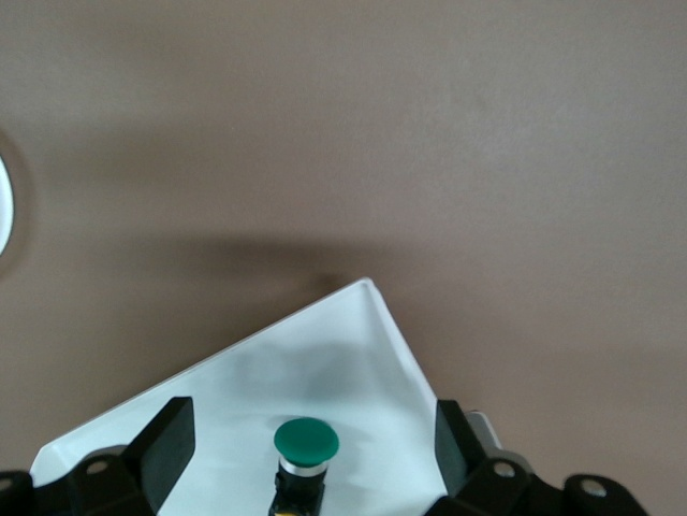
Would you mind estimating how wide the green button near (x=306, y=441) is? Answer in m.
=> about 0.032 meters
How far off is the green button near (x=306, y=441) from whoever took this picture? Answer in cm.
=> about 24.3 centimeters
